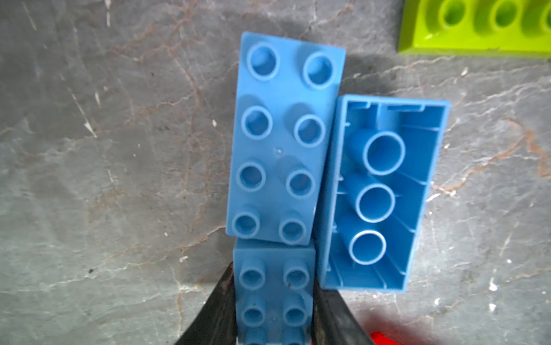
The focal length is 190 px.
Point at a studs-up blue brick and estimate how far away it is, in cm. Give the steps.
Position in the image: (289, 76)
Opposite edges: (233, 133), (327, 148)
Span in pixels = sqrt((327 - 233)**2 + (148 - 133)**2) = 95 px
Actual span ~ 3.0 cm
Distance = focal length * actual span / span in pixels = 190 * 3.0 / 95 = 6.0 cm
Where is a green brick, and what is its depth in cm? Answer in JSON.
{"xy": [488, 28], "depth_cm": 6.1}
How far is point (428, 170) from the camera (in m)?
0.061
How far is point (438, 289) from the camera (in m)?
0.100
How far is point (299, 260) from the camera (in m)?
0.071
